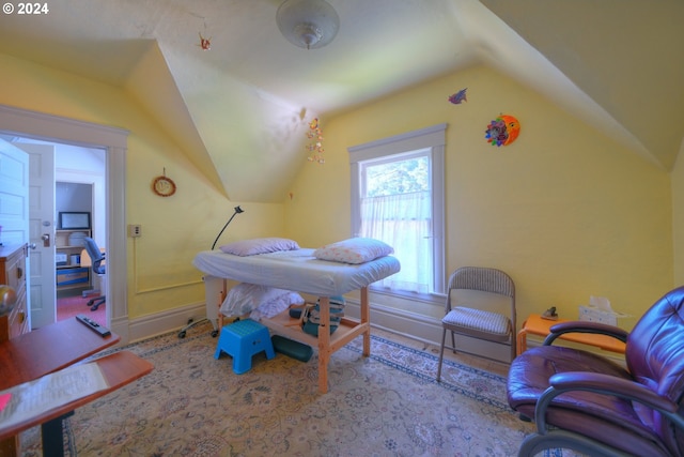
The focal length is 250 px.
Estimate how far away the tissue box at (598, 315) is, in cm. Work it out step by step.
Endpoints: (578, 312), (617, 319)
True size ~ 26.7 cm
Apparent size = sqrt((617 - 578)**2 + (319 - 312)**2) = 40 px
Distance from the camera = focal length * true size / apparent size = 250 * 26.7 / 40 = 166.9 cm
